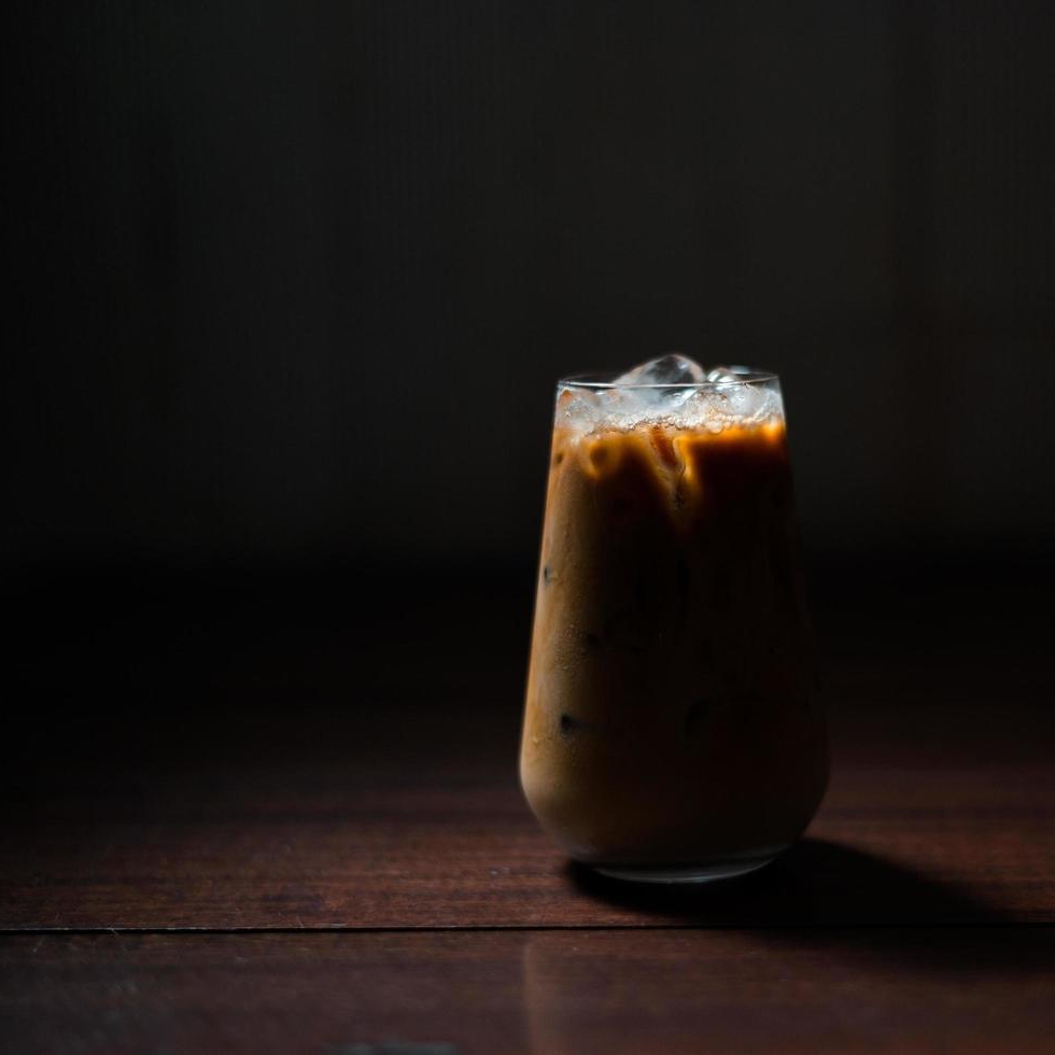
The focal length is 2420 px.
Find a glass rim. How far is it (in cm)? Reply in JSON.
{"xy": [612, 383], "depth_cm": 60.9}
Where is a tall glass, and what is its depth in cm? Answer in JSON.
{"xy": [673, 634], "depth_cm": 59.6}
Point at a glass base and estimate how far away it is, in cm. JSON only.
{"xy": [685, 872], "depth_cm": 60.6}
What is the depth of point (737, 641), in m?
0.60
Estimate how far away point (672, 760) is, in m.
0.59
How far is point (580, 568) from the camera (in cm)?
60.7
